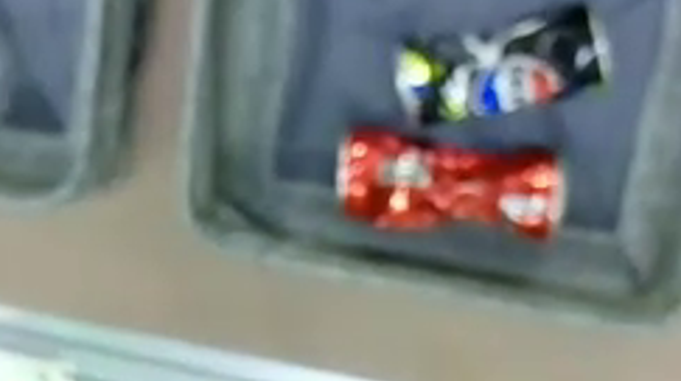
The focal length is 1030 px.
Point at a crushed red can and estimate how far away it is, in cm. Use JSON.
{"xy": [399, 183], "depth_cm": 55.4}
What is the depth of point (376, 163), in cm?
55.2
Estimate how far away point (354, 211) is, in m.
0.56
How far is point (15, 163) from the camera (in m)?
0.64
